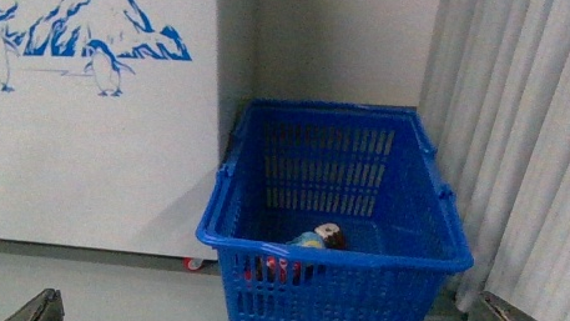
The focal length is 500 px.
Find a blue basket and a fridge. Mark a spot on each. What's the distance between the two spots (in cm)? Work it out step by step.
Blue basket: at (304, 166), depth ≈ 99.2 cm
Fridge: at (64, 31), depth ≈ 68.3 cm
Gap in the image plane ≈ 41.8 cm
Depth gap = 99.2 - 68.3 = 30.9 cm
Distance = sqrt(gap in the image plane^2 + depth gap^2) = sqrt(41.8^2 + 30.9^2) = 52.0 cm
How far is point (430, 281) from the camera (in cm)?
60.5
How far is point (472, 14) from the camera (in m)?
0.803
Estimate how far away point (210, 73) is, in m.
0.693
